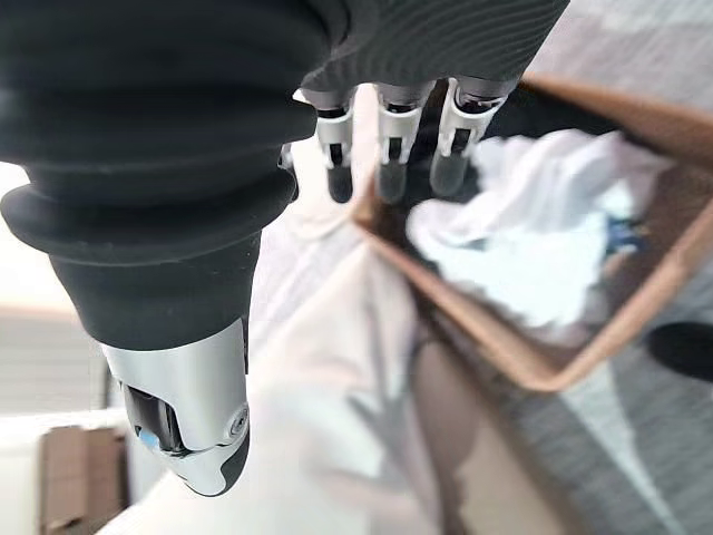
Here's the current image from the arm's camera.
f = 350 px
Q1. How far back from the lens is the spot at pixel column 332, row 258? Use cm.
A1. 95.7 centimetres.

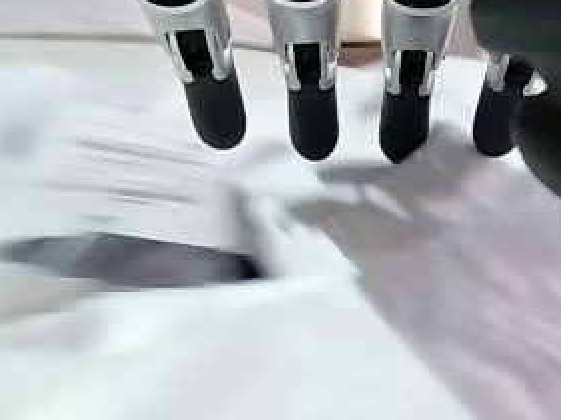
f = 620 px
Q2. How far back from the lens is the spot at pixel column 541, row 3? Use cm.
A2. 5.0 centimetres.

